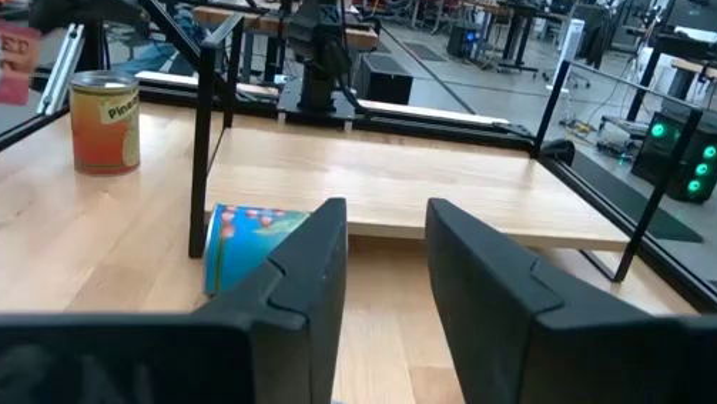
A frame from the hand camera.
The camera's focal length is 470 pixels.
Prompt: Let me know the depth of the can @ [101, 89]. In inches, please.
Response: 18.0 inches

